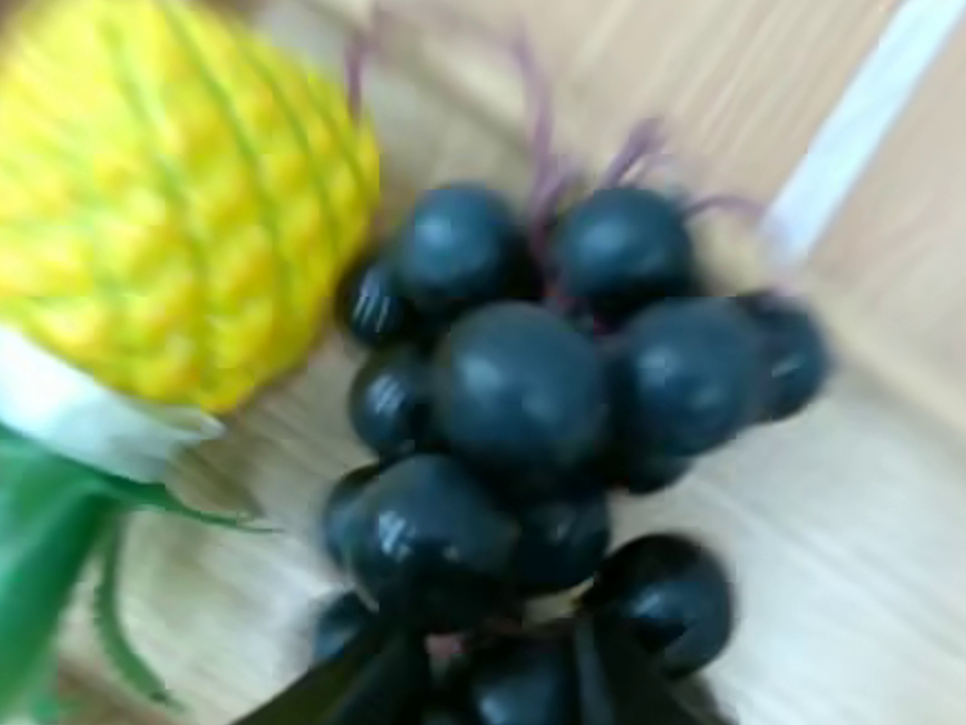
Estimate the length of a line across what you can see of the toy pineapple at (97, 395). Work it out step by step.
Real size ≈ 11.3 cm
Opposite edges: (0, 721), (212, 13)
Size in pixels = √((212 - 0)² + (721 - 13)²) = 739 px
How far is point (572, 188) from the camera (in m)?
0.174
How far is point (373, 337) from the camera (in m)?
0.144
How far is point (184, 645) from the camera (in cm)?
18.0
